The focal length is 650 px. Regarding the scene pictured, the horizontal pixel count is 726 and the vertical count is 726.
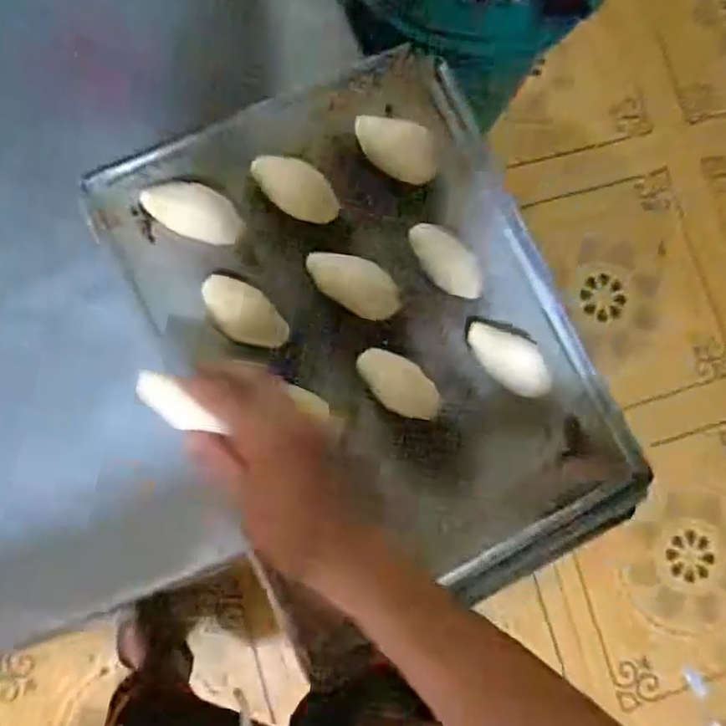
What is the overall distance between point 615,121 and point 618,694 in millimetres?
1272

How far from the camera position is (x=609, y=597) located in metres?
1.379

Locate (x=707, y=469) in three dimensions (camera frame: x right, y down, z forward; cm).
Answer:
(76.8, 23.8, 145.1)

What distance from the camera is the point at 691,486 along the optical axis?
147.3 centimetres

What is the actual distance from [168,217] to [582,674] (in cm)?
127.8

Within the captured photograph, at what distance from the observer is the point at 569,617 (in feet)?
4.503

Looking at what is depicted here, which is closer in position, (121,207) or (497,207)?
(121,207)

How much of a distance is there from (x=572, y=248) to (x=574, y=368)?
1132 millimetres

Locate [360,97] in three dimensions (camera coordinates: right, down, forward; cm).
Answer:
(-0.3, -23.6, 57.8)

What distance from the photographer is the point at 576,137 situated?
156.4cm

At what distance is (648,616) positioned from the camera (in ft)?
4.519

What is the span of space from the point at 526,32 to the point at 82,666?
1.372 m

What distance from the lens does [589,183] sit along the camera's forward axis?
1.556m

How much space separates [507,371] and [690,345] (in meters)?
1.089

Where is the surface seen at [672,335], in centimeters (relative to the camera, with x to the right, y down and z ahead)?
(71.3, -6.3, 149.8)

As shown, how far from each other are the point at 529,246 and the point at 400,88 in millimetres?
185

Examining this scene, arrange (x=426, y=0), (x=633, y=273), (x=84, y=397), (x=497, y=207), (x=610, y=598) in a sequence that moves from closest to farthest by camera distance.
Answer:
(x=497, y=207)
(x=84, y=397)
(x=426, y=0)
(x=610, y=598)
(x=633, y=273)

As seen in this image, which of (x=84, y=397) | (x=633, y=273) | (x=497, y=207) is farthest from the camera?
(x=633, y=273)

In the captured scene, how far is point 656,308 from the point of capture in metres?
1.522

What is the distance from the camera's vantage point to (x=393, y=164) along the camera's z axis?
57.9cm

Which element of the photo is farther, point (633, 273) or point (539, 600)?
point (633, 273)

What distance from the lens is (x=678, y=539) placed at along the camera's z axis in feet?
4.613

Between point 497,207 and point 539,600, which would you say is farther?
point 539,600
